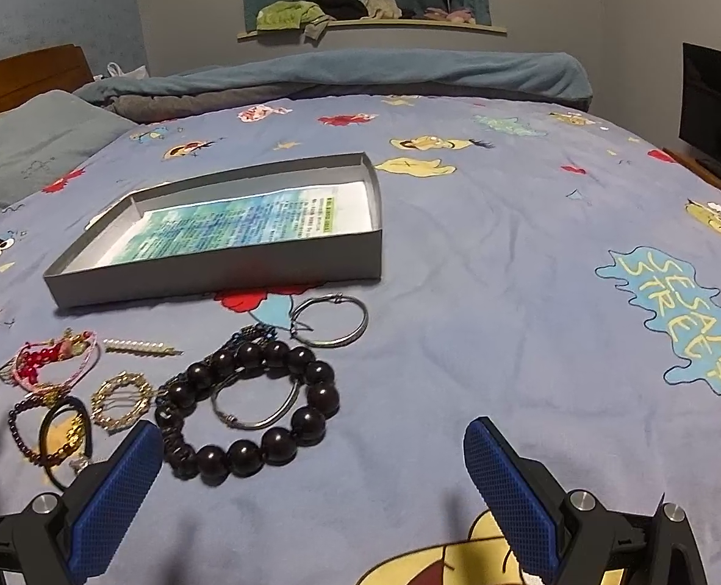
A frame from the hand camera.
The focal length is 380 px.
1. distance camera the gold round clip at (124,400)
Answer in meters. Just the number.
0.174
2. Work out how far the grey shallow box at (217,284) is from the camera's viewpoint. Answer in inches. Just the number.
10.0
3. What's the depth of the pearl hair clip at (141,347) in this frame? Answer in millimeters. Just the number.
209
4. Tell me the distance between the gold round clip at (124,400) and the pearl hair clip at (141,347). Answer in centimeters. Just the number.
4.4
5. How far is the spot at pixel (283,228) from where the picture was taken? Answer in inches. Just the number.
13.1
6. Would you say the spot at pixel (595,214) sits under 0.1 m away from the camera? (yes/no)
No
